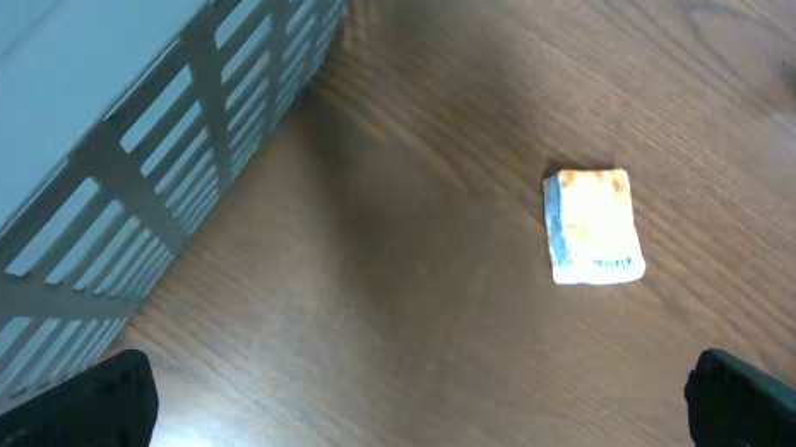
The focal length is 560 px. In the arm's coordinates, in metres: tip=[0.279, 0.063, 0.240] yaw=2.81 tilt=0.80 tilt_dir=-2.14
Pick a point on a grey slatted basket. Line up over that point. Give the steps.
Grey slatted basket: pixel (41, 199)
Where the gripper would land: (313, 372)
Offset right in the image ≈ -0.073 m
Offset up in the image ≈ 0.035 m
Image right, in the arm's axes = (cos(yaw), sin(yaw)) = (cos(2.81), sin(2.81)) = (-0.946, 0.326)
Image up, in the arm's axes = (-sin(yaw), cos(yaw)) = (-0.326, -0.946)
Move = offset right * image right + offset up * image up = -0.073 * (-0.946, 0.326) + 0.035 * (-0.326, -0.946) = (0.058, -0.057) m
New position = tip + move = (0.279, 0.063) + (0.058, -0.057) = (0.337, 0.006) m
Distance to move = sqrt(0.058^2 + (-0.057)^2) = 0.081 m
Lined up before moving (within 0.02 m)? 0.081 >= 0.02, so no
